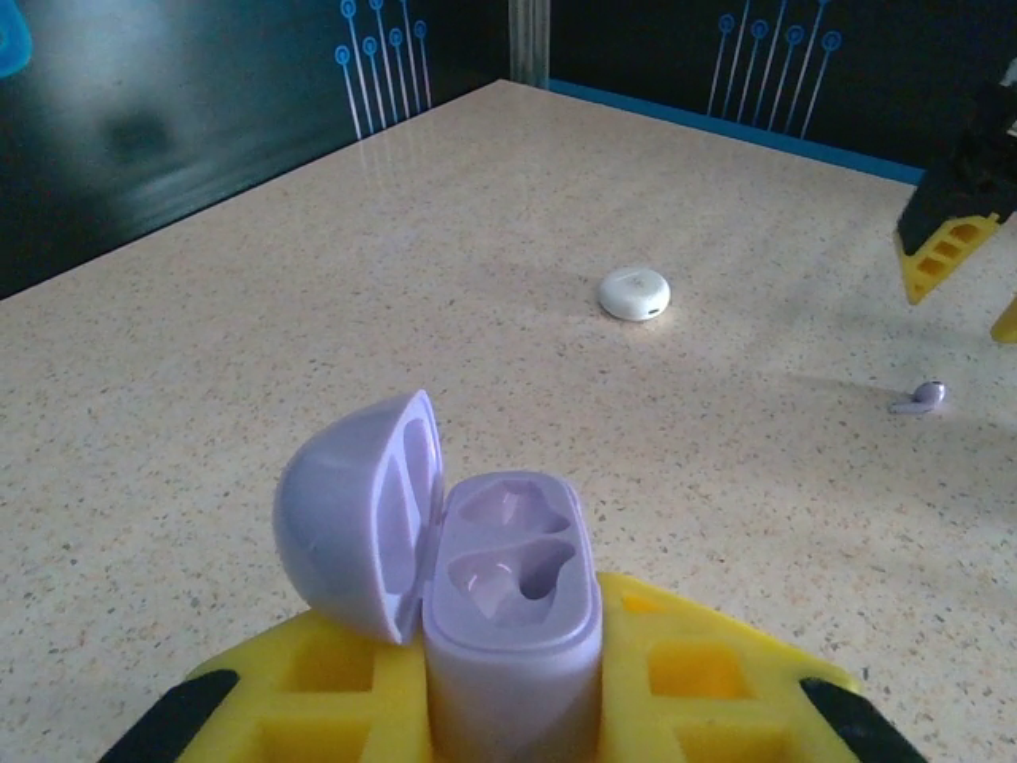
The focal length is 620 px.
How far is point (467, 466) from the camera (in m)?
0.35
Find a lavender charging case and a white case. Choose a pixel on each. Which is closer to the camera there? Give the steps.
Lavender charging case: pixel (512, 596), depth: about 7.4 cm
White case: pixel (634, 293), depth: about 42.9 cm
Depths: 7.4 < 42.9
Closer: lavender charging case
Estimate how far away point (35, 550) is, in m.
0.32
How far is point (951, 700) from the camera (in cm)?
25.2
